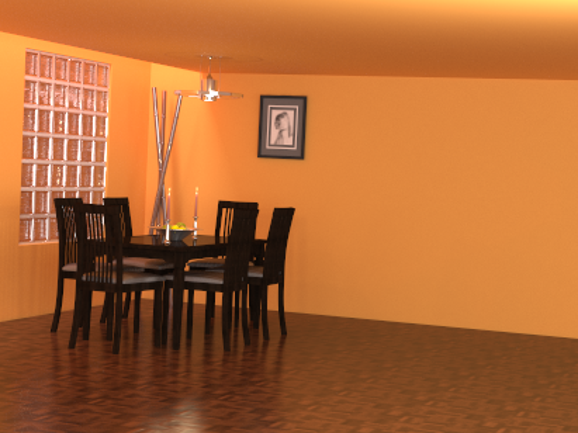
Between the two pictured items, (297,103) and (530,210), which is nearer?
(530,210)

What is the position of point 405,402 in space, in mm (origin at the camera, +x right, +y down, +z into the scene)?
(533, 851, 5674)

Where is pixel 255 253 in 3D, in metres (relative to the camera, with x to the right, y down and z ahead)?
(-0.21, 0.24, 7.93)

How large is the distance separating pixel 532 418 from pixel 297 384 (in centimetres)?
118

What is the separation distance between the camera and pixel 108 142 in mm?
8901

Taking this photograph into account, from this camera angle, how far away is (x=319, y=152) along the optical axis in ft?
29.3

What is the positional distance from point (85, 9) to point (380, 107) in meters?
3.48

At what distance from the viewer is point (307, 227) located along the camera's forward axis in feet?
29.5

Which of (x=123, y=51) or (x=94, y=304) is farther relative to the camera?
(x=94, y=304)

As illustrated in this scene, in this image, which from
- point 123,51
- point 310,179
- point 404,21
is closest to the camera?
point 404,21

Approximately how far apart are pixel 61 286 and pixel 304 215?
2.21 metres

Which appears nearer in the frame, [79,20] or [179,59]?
[79,20]

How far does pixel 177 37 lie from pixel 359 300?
113 inches

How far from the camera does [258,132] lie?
9.11m

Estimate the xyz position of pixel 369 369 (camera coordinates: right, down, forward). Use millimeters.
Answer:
(425, 810, 6597)

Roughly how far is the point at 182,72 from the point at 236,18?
11.9ft

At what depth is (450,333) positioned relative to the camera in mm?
8222

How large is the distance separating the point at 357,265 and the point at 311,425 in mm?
3825

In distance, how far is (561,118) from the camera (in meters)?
8.30

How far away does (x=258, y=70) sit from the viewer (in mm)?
8813

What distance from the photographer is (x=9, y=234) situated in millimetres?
7806

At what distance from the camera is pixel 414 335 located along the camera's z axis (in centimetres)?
806

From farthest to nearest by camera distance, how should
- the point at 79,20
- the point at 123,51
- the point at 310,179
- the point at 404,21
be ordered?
the point at 310,179 → the point at 123,51 → the point at 79,20 → the point at 404,21
